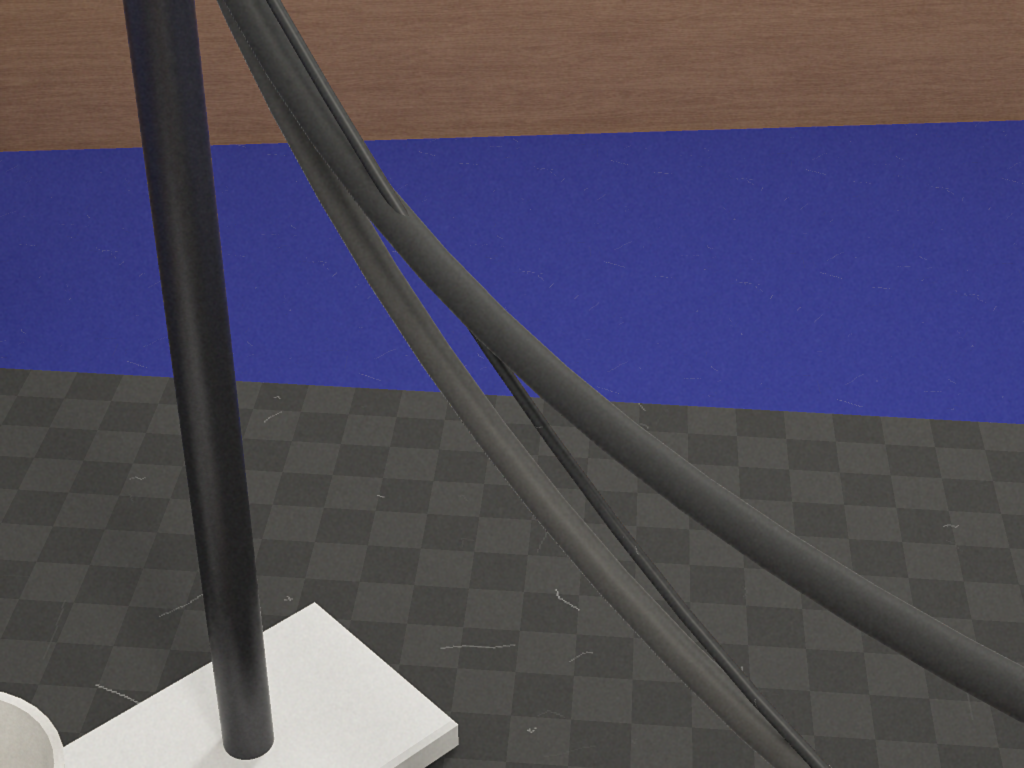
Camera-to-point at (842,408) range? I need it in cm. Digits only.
236.5
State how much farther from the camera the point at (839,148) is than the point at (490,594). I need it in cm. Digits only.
232.4
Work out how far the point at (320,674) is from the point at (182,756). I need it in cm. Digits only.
6.2
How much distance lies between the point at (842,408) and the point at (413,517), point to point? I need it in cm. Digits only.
171.5
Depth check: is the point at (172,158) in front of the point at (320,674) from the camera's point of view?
Yep.
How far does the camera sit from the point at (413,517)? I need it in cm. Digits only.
73.1
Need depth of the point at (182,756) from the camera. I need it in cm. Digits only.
59.8
